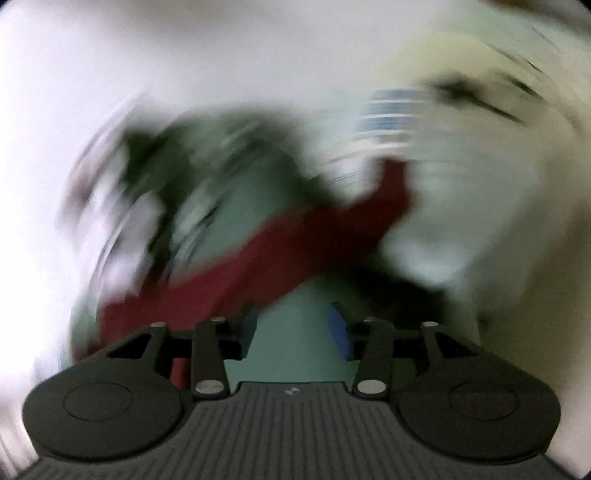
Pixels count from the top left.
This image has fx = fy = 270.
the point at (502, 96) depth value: 11.7 inches
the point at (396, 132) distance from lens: 15.1 inches
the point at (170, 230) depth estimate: 11.6 inches
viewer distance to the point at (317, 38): 14.9 inches
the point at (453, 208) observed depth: 11.3 inches
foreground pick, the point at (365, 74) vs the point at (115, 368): The point at (115, 368)
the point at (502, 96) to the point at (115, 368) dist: 20.4 inches
